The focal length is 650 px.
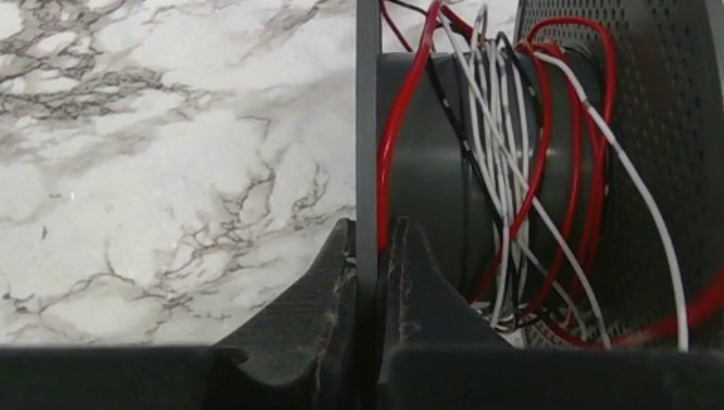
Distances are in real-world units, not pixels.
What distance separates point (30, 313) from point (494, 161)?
279mm

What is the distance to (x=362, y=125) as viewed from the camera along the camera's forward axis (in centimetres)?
11.2

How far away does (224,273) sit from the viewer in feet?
1.12

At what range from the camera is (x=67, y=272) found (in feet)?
1.13

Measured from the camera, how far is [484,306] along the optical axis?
0.17 meters

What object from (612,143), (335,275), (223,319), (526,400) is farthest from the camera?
(223,319)

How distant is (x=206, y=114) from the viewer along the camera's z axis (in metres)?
0.35

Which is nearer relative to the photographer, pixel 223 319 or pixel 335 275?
pixel 335 275

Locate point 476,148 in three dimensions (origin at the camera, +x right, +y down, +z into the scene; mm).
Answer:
(29, -14, 160)

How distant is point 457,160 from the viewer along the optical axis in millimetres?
162

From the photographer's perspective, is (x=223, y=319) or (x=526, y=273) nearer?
(x=526, y=273)

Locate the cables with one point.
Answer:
[539,146]

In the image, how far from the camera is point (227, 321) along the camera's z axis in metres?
0.34

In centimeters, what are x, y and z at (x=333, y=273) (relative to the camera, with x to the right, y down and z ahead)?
(-0.4, 1.1, 10.8)

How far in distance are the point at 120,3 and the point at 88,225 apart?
0.393ft

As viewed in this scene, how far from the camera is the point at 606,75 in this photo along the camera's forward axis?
0.15m

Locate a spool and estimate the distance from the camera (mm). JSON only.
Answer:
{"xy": [632, 72], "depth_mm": 145}

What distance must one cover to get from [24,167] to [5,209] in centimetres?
2.3

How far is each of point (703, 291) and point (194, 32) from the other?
0.979 ft
